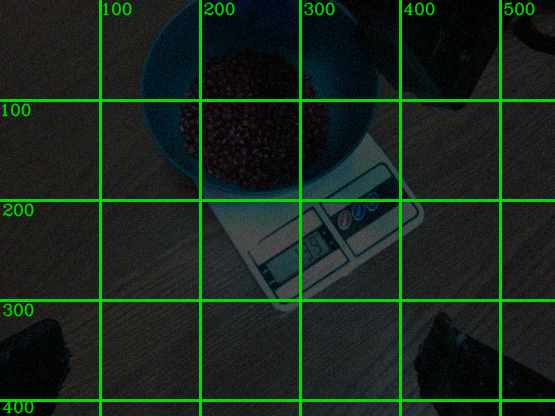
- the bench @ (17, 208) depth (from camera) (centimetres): 35
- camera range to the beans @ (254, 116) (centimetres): 30
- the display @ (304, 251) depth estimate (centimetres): 32
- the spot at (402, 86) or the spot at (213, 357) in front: spot at (402, 86)
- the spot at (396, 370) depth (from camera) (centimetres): 31
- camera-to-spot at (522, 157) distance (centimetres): 36
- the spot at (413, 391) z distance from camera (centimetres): 31
